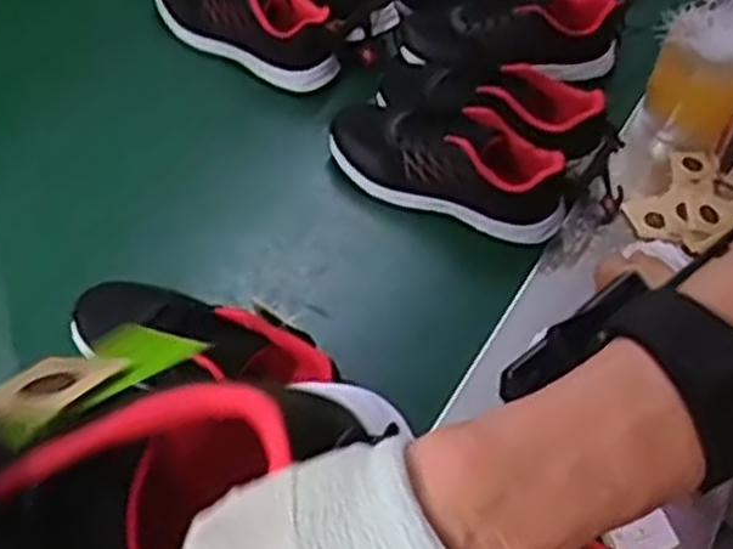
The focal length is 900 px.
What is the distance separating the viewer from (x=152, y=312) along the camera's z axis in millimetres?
774

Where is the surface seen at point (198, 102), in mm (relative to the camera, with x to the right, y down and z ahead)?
(-201, -206, 1084)

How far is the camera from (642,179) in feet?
3.451

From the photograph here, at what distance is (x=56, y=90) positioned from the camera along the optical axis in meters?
1.093

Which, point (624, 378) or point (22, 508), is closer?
point (624, 378)

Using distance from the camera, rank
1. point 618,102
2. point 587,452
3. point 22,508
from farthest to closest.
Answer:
1. point 618,102
2. point 22,508
3. point 587,452

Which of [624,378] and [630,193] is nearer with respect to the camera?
[624,378]

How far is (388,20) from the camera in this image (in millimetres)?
1053

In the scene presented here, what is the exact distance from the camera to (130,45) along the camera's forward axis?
1.100m

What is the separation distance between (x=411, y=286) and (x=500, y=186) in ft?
0.653

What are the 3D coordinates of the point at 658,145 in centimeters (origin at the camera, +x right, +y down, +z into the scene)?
(32.8, -14.5, 100.1)

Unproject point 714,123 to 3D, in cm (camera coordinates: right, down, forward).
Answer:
(38.0, -16.5, 97.2)

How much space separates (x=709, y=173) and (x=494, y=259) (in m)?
0.252

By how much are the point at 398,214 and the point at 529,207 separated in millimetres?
154

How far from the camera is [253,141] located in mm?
1063

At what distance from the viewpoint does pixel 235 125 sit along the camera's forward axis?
1.073 meters

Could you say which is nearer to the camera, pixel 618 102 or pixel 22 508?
pixel 22 508

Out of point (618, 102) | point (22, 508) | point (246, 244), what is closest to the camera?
point (22, 508)

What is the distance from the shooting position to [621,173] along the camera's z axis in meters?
1.082

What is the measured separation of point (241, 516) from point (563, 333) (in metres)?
0.132

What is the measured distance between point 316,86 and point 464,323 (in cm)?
32.6

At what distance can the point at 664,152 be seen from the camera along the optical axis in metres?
1.000

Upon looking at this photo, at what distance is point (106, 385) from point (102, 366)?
15 mm
